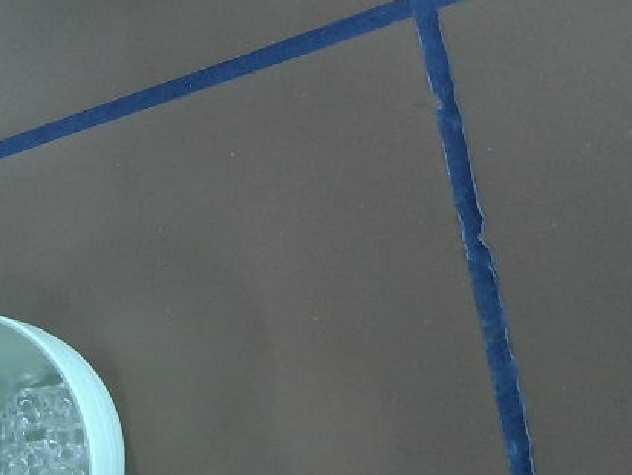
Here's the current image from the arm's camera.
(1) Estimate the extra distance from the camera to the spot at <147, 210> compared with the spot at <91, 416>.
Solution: 6.0 centimetres.
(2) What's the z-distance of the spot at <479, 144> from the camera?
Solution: 29.3 centimetres.
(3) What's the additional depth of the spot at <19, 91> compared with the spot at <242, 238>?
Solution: 5.3 centimetres.
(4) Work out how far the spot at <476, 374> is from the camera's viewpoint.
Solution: 28.5 centimetres.
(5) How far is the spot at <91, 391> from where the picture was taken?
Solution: 29.3 centimetres.
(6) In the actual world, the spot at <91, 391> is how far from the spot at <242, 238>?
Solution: 9.5 centimetres.
